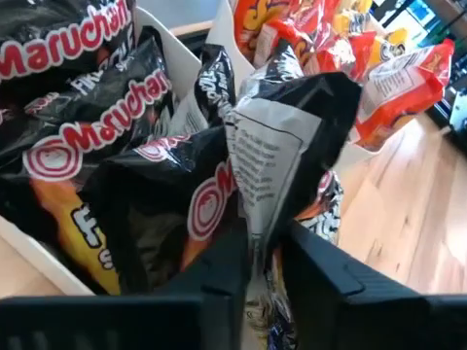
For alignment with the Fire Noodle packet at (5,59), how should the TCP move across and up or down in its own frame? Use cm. left: 9.7; up: 5.7
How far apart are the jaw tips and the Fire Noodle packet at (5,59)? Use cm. 11.6
